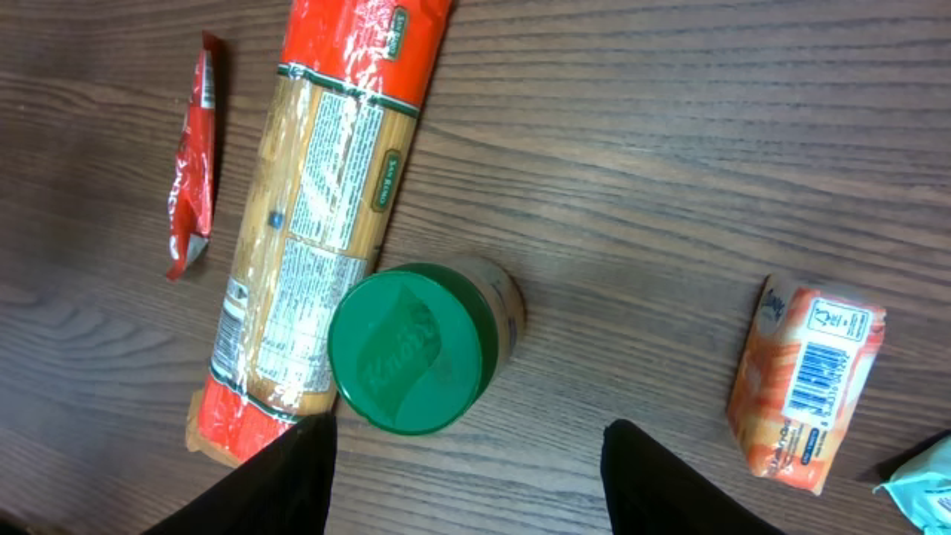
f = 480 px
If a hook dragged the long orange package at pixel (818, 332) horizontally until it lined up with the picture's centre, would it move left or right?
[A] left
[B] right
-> [A]
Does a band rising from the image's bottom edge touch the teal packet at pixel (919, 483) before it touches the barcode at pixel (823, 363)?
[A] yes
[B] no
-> [A]
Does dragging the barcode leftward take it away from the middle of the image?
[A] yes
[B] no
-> [B]
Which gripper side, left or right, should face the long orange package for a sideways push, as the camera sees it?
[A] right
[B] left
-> [A]
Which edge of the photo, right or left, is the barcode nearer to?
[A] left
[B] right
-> [B]
